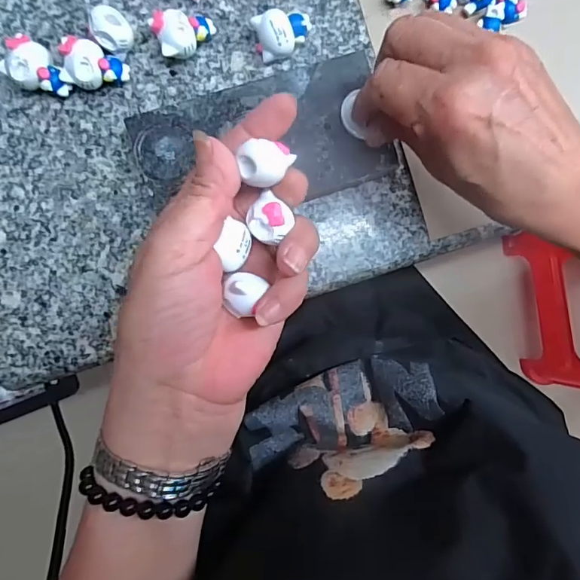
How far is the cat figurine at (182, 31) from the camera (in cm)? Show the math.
Opposite edges: (150, 29), (216, 29)
Real size ≈ 3.9 cm
Size in pixels = 216 - 150 = 66 px
Focal length ≈ 440 px
Depth = focal length · real size / size in pixels = 440 · 3.9 / 66 = 26.0 cm
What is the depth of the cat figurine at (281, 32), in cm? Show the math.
Opposite edges: (257, 39), (311, 25)
Real size ≈ 3.4 cm
Size in pixels = √((311 - 257)² + (39 - 25)²) = 56 px
Depth = focal length · real size / size in pixels = 440 · 3.4 / 56 = 26.7 cm
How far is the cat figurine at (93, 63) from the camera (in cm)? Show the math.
Opposite edges: (61, 39), (126, 82)
Real size ≈ 4.5 cm
Size in pixels = √((126 - 61)² + (82 - 39)²) = 78 px
Depth = focal length · real size / size in pixels = 440 · 4.5 / 78 = 25.4 cm
